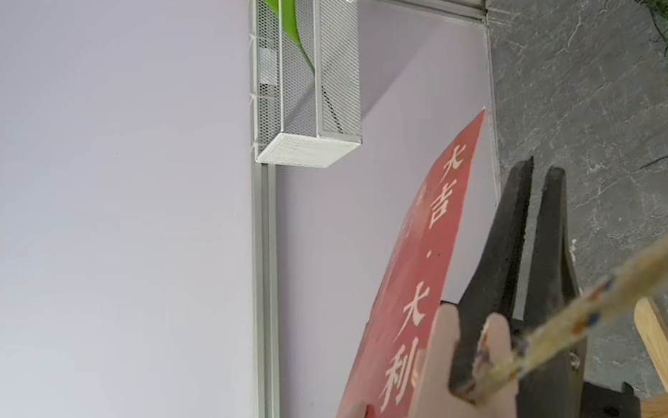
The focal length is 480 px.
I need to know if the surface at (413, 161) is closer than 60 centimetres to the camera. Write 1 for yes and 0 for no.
0
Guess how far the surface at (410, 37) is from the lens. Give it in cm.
Its depth is about 83.3 centimetres.
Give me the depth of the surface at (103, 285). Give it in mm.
It's 681 millimetres away.
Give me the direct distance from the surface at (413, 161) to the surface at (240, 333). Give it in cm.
Approximately 36.1 centimetres.
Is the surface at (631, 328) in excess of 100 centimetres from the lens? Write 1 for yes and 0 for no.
0
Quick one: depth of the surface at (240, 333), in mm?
Around 708 millimetres.
